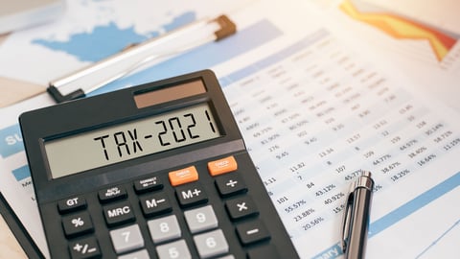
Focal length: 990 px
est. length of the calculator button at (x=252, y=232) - 1.7 cm
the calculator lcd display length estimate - 9.9 cm
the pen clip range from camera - 56.9 cm
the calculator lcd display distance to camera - 57.2 cm
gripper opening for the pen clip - 0.4 cm
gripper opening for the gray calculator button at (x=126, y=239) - 1.6 cm
